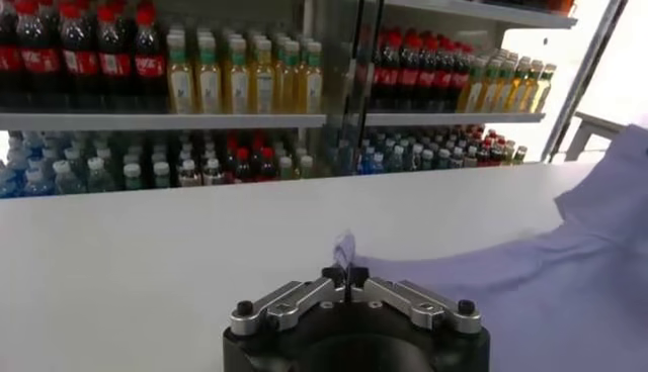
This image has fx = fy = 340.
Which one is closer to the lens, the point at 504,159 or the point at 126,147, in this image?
The point at 126,147.
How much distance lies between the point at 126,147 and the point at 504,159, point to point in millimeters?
1416 millimeters.
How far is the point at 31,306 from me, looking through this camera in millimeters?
258 millimeters.
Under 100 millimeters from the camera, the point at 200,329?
No.
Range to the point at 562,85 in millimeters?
1853 millimeters.
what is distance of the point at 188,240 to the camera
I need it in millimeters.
346 millimeters.
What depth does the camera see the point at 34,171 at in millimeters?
856 millimeters.
